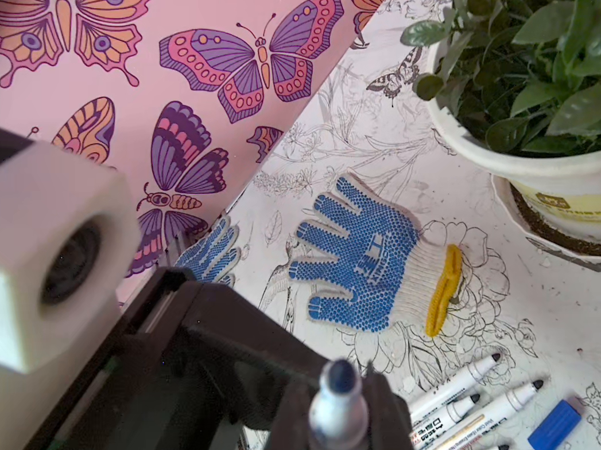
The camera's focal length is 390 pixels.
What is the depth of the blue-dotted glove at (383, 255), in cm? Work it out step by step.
Real size: about 12.2 cm
Edges: (339, 324), (408, 217)
Size in the image = sqrt((408 - 339)^2 + (324 - 217)^2) = 127 px
Distance = focal length * real size / size in the image = 390 * 12.2 / 127 = 37.5 cm
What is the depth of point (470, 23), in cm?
18.9
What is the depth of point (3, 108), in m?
0.510
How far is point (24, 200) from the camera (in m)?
0.070
